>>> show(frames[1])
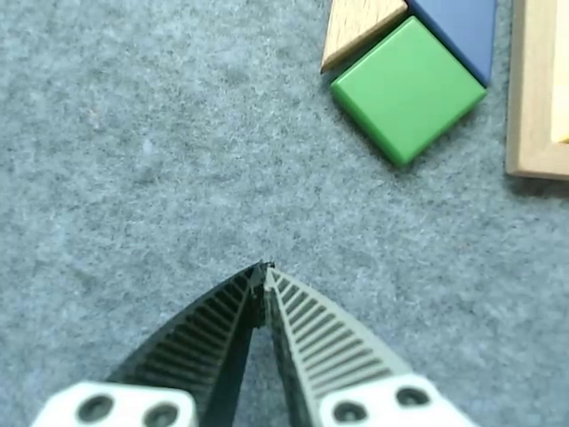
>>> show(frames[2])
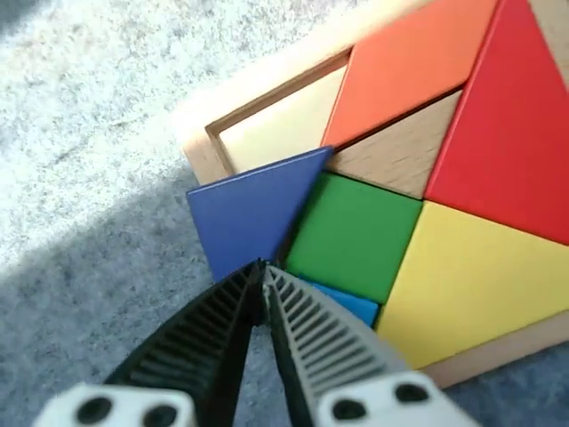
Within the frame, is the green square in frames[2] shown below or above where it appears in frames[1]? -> below
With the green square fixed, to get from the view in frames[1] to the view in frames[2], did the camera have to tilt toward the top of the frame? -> yes
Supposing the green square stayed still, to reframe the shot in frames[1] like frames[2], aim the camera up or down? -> up
